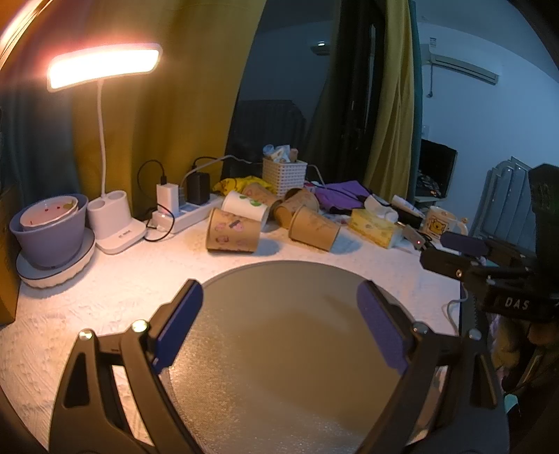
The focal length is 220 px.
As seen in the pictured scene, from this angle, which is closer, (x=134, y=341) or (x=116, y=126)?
(x=134, y=341)

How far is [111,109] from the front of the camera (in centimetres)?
23.6

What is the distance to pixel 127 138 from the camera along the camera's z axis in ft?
0.96

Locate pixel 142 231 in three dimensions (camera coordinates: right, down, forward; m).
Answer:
(-0.247, 0.009, 0.334)

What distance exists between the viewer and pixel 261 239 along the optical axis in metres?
0.41

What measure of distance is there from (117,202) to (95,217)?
0.170 ft

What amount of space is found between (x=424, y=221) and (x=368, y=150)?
0.70 meters

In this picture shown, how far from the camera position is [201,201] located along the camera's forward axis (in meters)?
0.45

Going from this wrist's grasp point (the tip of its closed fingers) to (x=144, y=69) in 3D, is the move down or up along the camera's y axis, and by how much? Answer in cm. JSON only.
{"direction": "up", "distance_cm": 23.7}

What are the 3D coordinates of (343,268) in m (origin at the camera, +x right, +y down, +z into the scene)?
(0.112, 0.071, 0.350)

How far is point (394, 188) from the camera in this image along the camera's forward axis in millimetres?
1100

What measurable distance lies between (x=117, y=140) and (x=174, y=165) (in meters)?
0.14

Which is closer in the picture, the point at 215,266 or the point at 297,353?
the point at 297,353

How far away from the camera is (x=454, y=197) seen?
144.8 centimetres

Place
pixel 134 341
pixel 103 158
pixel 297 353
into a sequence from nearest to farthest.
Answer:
pixel 134 341 < pixel 297 353 < pixel 103 158

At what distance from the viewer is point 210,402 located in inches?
5.05

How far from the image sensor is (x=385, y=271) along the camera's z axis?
1.150 ft

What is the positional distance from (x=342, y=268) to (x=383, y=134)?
983 millimetres

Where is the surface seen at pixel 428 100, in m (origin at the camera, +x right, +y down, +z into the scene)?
(1.459, -1.222, 1.427)

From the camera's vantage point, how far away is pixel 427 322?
23.6 centimetres

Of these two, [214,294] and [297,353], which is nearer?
[297,353]

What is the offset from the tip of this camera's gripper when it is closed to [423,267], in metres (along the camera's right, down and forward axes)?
(0.118, -0.002, 0.011)

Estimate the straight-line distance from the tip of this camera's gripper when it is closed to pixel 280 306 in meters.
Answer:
0.14

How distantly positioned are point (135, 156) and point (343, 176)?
106.8cm

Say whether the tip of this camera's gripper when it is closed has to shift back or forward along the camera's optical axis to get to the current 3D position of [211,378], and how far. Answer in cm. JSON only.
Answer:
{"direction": "forward", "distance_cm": 2.1}

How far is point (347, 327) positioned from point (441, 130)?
2.12 metres

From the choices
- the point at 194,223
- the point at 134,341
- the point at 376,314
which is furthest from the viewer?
the point at 194,223
